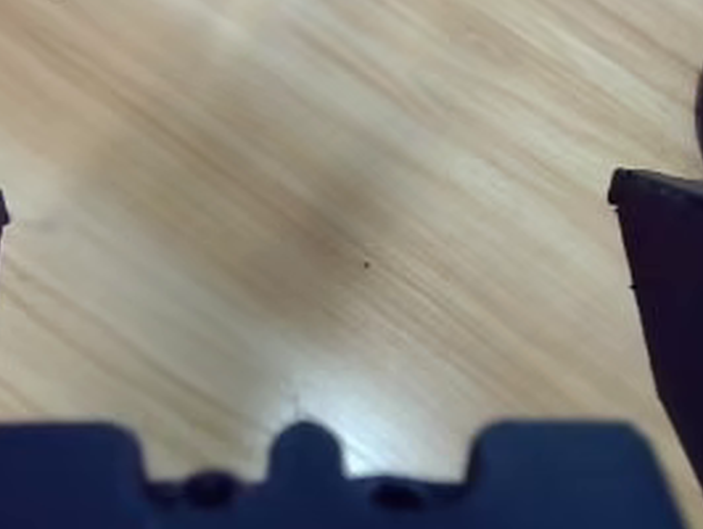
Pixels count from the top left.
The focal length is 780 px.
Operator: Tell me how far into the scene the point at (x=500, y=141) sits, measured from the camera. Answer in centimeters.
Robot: 31.8 cm.
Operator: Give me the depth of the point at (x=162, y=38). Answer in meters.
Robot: 0.304 m.
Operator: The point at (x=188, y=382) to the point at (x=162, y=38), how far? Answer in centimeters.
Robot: 13.5 cm.
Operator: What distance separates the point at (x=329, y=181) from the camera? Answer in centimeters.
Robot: 30.7 cm.
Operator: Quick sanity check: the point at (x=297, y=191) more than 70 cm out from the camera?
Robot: No.
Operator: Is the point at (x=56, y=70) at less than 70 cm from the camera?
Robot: Yes.
